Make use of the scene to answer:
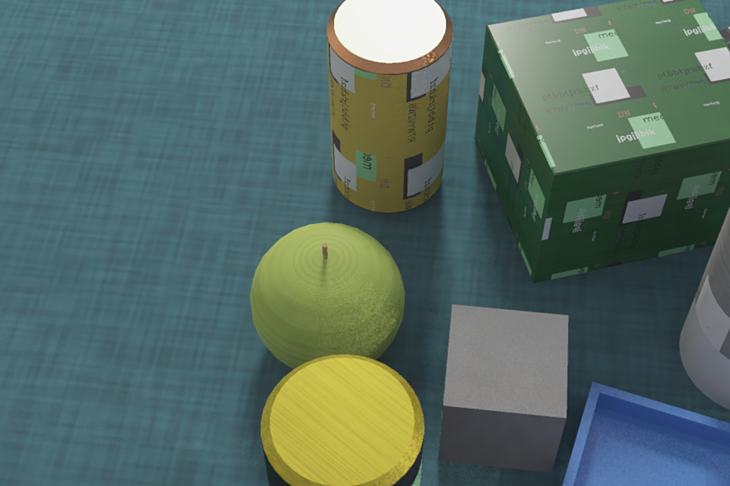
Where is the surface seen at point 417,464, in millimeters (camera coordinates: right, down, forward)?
(21, 89, 471)

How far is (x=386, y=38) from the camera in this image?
600 mm

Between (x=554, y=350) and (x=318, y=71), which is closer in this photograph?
(x=554, y=350)

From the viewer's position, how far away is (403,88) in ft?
1.967

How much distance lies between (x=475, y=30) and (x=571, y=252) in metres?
0.207

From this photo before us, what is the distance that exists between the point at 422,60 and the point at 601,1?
0.253 m

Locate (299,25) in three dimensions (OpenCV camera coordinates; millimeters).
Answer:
(-44, -146, 783)

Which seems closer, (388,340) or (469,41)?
(388,340)

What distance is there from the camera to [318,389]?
476mm

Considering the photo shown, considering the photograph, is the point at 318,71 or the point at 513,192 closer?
the point at 513,192

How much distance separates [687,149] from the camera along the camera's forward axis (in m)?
0.590

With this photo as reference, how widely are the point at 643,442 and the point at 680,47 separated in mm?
213

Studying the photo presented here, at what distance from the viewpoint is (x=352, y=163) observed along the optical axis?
2.154 feet

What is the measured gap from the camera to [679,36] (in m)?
0.638

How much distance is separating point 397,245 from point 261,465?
15.6cm

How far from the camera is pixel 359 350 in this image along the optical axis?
0.579 metres

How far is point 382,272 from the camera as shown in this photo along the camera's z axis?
1.912 ft
